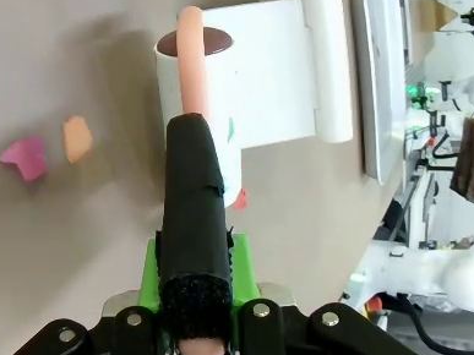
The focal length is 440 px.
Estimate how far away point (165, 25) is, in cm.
28.0
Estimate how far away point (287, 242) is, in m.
0.46
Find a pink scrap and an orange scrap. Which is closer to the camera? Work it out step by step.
Pink scrap: at (25, 157), depth: about 20.2 cm
Orange scrap: at (77, 138), depth: about 22.8 cm
Depths: 20.2 < 22.8
Answer: pink scrap
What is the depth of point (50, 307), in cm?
21.7
